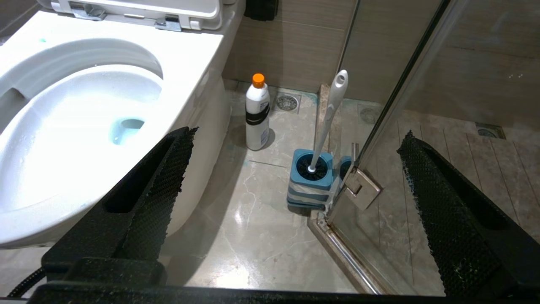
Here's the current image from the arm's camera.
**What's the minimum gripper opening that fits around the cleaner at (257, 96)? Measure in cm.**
I'd say 7 centimeters.

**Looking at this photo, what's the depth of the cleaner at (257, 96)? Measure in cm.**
It's roughly 72 centimeters from the lens.

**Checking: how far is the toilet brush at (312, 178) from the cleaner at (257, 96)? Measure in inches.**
Roughly 10 inches in a straight line.

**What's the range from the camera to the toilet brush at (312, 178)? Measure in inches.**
Close to 26 inches.

